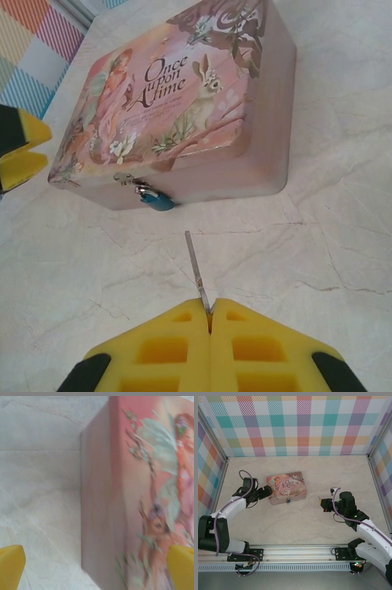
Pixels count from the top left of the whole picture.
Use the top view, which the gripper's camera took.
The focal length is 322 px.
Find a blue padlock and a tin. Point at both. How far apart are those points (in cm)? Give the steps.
Blue padlock: pixel (157, 199), depth: about 30.9 cm
Tin: pixel (192, 91), depth: about 25.8 cm
Difference in the image plane: about 9.4 cm
Depth difference = 30.9 - 25.8 = 5.1 cm
Total distance = sqrt(difference in the image plane^2 + depth difference^2) = sqrt(9.4^2 + 5.1^2) = 10.7 cm
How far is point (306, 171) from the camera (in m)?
0.269
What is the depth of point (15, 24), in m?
0.695
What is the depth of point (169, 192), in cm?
31.2
